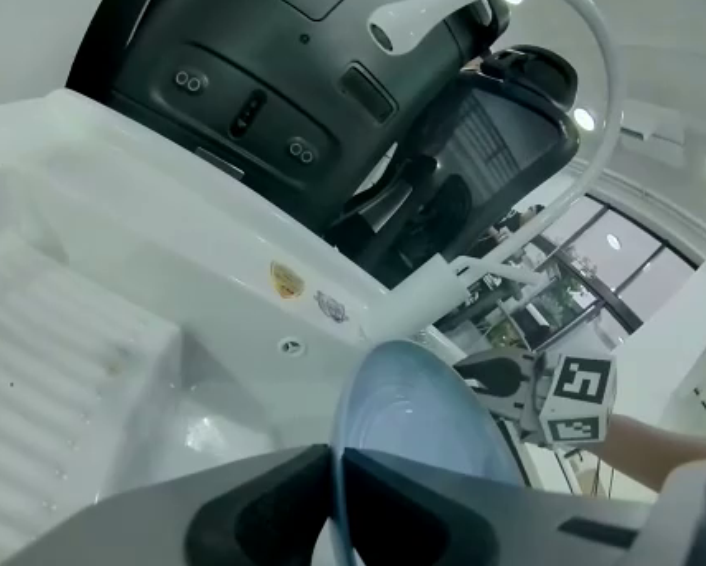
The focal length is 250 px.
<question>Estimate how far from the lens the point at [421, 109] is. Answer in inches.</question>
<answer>20</answer>
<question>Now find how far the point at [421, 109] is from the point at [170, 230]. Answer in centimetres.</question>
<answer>57</answer>
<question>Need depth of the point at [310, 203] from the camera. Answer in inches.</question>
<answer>21</answer>
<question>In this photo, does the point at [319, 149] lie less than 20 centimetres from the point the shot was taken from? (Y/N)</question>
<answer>N</answer>
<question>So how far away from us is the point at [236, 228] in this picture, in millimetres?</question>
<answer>228</answer>
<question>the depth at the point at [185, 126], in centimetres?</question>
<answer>36</answer>
